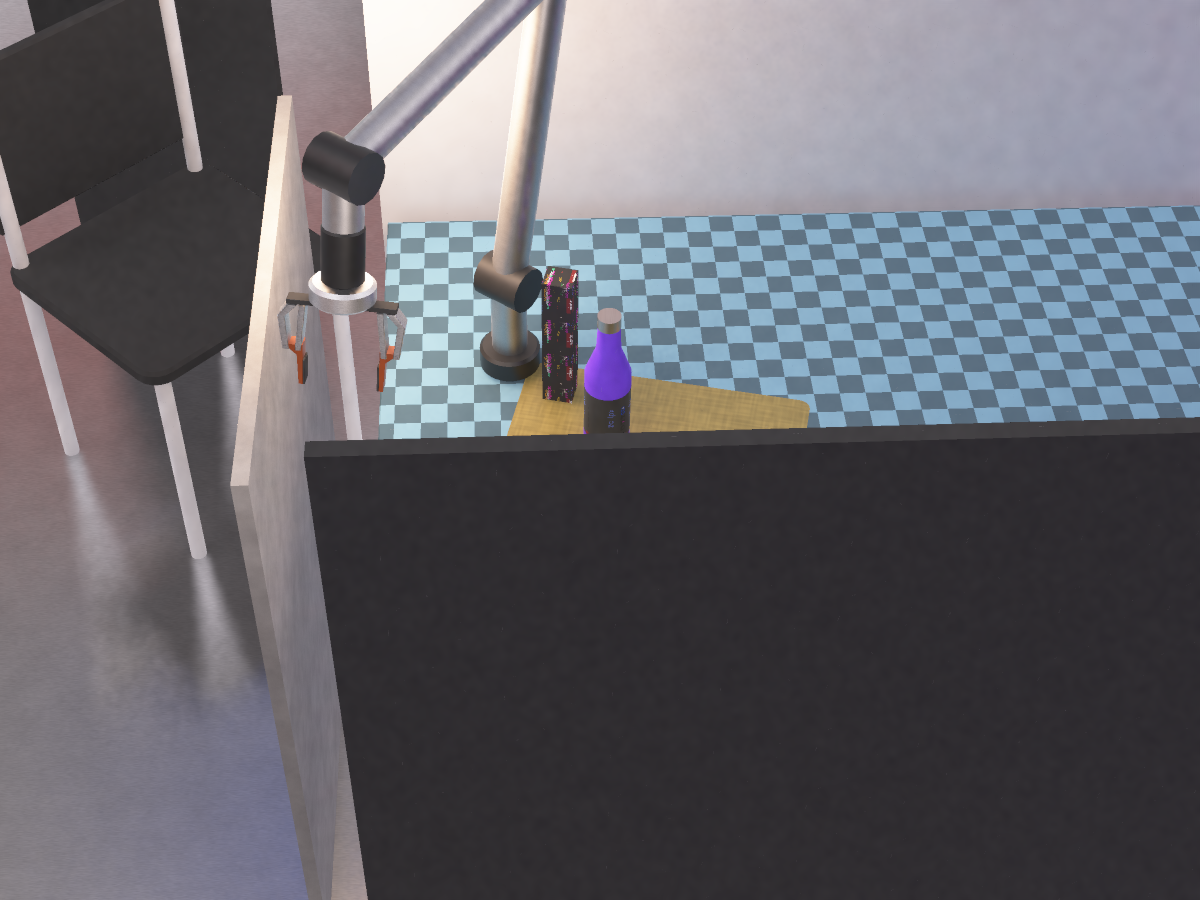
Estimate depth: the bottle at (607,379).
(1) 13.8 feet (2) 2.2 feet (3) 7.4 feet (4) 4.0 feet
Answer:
3
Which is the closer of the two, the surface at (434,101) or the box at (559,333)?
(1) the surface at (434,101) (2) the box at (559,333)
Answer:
1
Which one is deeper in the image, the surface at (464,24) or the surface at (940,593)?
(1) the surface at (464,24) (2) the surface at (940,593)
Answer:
1
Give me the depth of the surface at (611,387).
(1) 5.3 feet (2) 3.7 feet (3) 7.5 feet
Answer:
3
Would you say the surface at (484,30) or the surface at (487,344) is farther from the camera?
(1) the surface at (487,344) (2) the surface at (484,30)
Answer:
1
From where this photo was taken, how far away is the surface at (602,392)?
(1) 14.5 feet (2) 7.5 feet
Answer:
2
